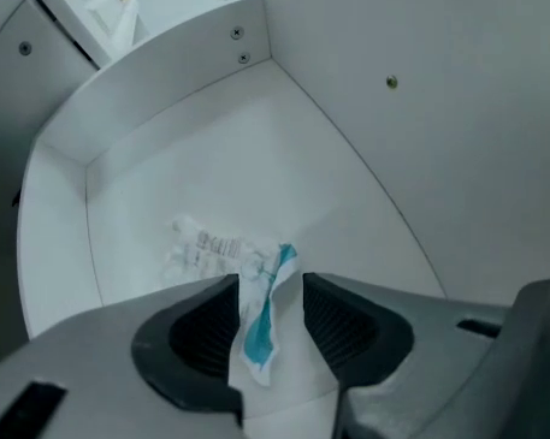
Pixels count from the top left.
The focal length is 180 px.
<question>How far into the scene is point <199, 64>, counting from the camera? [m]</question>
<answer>0.137 m</answer>
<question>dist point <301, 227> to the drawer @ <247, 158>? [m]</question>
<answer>0.076 m</answer>
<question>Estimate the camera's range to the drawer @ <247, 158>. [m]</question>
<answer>0.152 m</answer>
